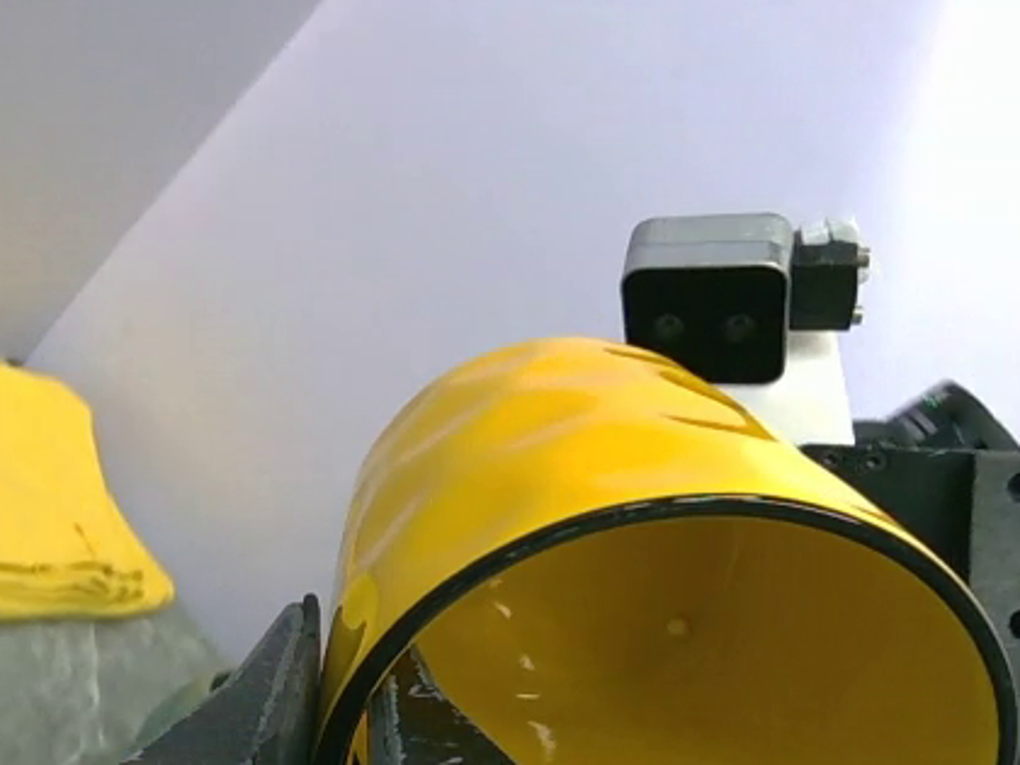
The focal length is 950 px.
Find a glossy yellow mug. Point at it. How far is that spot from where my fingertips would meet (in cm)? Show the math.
Where the fingertips would meet: at (349, 632), depth ≈ 14.9 cm
Glossy yellow mug: at (659, 603), depth ≈ 17.5 cm
Ahead = object depth - fingertip depth = 17.5 - 14.9 = 2.6 cm
Right of the fingertips ≈ 5.6 cm
Down from the fingertips ≈ -0.2 cm
Distance = √(ahead² + right² + down²) = √(2.6² + 5.6² + (-0.2)²) = 6.2 cm
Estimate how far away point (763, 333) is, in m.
0.252
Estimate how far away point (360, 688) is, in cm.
10.7
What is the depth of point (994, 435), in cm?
28.7
